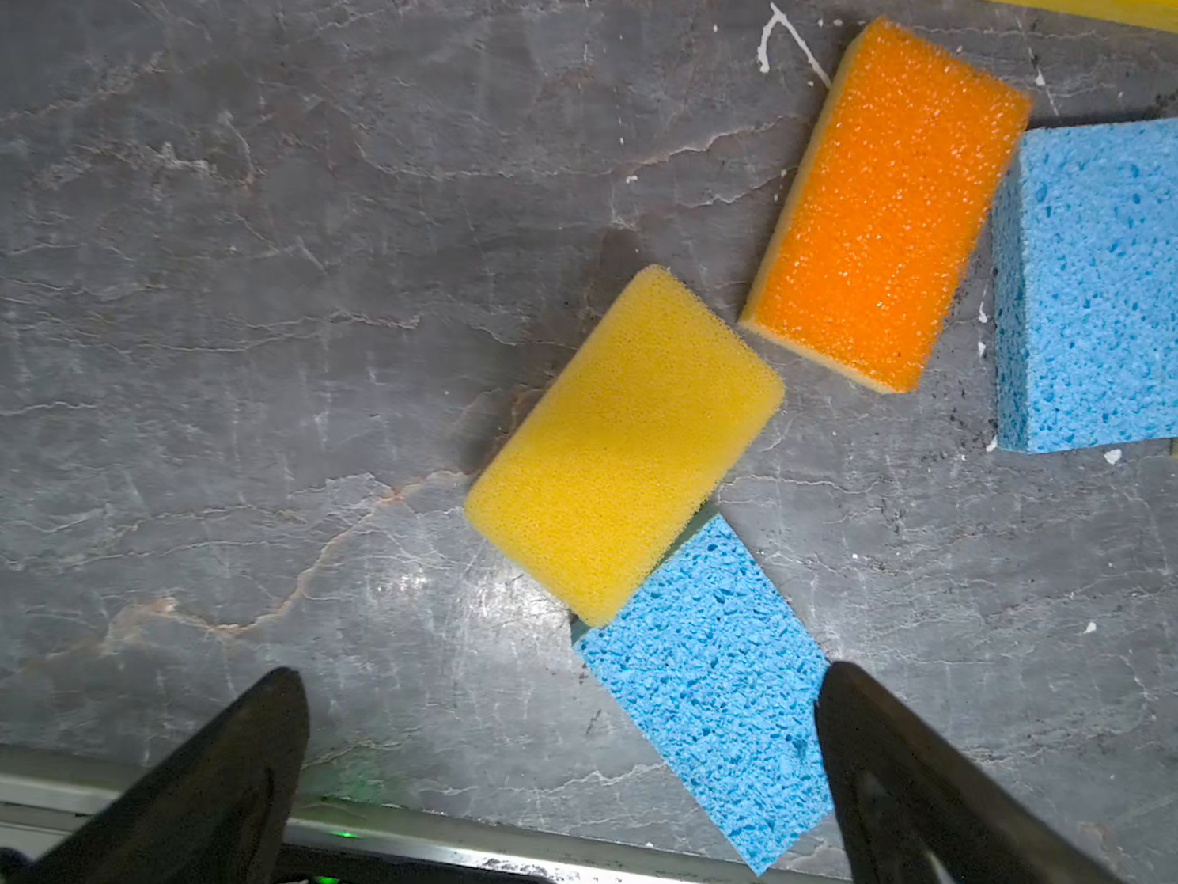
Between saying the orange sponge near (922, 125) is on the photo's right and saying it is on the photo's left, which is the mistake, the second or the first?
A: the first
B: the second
B: the second
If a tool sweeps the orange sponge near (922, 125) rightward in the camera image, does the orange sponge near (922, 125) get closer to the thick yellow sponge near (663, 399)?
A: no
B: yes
A: no
